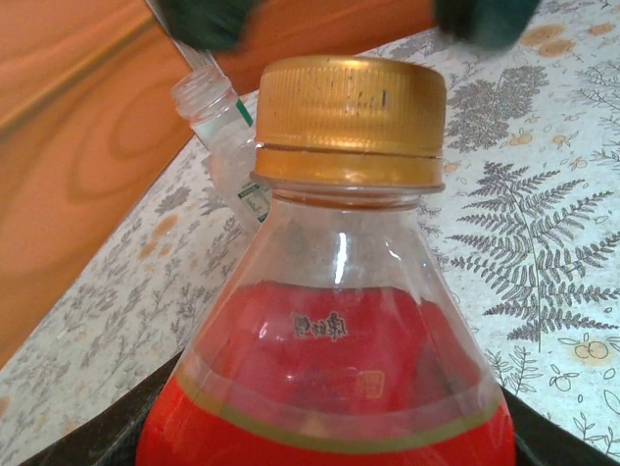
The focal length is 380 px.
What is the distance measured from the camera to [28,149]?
526 millimetres

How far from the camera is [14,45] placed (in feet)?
1.694

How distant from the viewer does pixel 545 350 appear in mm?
192

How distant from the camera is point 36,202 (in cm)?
52.9

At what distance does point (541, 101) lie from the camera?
32.4cm

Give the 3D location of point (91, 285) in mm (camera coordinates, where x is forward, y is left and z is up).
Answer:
(481, 276, -67)

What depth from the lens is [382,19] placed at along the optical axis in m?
0.587

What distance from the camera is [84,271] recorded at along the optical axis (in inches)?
20.55

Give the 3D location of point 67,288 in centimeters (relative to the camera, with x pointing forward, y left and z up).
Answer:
(53.7, 34.4, -7.9)

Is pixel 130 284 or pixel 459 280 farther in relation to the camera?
pixel 130 284

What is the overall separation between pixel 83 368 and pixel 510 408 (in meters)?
0.409

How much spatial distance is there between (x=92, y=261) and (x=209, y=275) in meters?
0.259

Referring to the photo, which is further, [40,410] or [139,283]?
[139,283]

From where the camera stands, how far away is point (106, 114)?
62.0 centimetres

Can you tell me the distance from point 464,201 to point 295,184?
0.861 ft

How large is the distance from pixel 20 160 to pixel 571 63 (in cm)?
65.8

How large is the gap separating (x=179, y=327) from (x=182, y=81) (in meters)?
0.207

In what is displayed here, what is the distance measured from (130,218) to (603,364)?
0.574 meters

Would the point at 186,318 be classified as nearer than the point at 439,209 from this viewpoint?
No

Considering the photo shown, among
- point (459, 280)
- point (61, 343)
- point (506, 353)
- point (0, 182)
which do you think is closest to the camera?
point (506, 353)

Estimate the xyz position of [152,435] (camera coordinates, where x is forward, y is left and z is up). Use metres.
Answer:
(0.063, 0.026, -0.033)

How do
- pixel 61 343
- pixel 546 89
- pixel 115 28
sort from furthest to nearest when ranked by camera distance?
pixel 115 28 → pixel 61 343 → pixel 546 89

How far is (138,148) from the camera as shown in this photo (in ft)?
2.183
